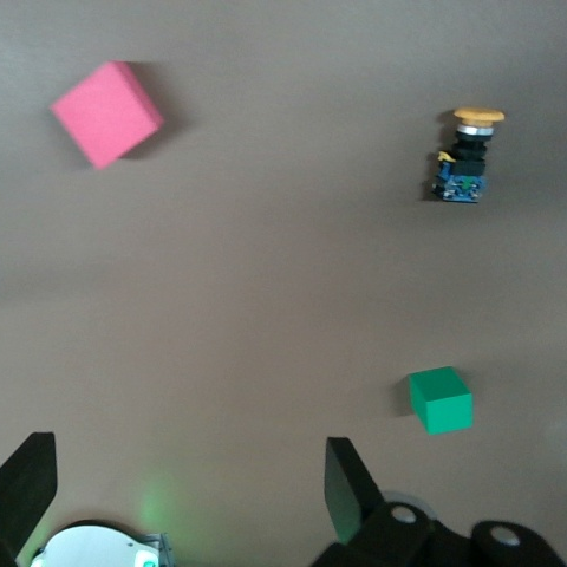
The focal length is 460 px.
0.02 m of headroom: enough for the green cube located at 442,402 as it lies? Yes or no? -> No
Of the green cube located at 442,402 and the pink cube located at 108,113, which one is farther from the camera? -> green cube
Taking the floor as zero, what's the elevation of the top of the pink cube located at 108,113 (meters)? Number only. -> 0.060
